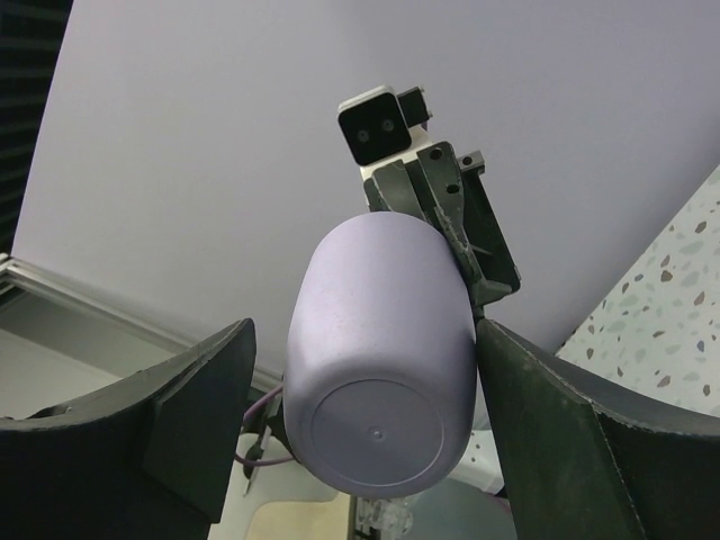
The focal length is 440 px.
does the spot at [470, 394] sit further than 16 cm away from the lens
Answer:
Nope
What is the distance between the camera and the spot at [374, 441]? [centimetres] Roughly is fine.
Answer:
12 cm
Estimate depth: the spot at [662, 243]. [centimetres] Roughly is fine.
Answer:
67 cm
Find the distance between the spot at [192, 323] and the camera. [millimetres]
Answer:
812 mm
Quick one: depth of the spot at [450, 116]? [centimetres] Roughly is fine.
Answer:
65 cm
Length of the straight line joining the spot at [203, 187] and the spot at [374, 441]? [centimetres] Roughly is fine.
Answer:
66 cm
